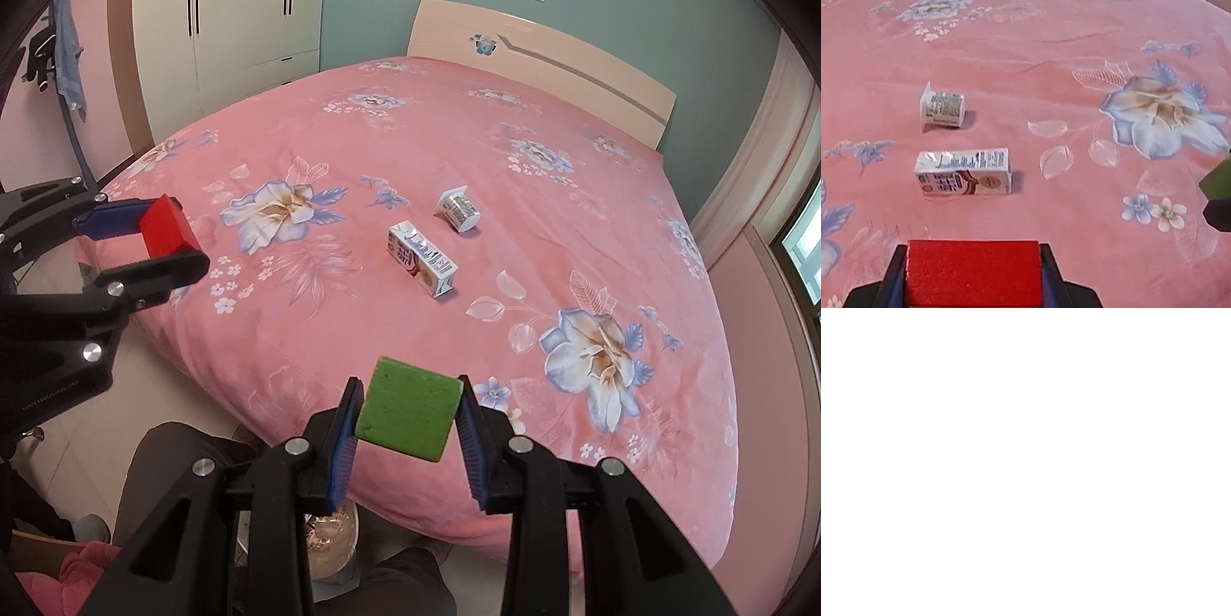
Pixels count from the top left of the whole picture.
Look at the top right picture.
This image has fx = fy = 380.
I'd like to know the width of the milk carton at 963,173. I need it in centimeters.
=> Around 5.7 centimeters
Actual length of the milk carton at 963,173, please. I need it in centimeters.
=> Around 12.1 centimeters
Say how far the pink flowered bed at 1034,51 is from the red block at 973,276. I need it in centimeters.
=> Around 68.1 centimeters
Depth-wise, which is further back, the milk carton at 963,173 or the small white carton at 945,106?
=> The small white carton
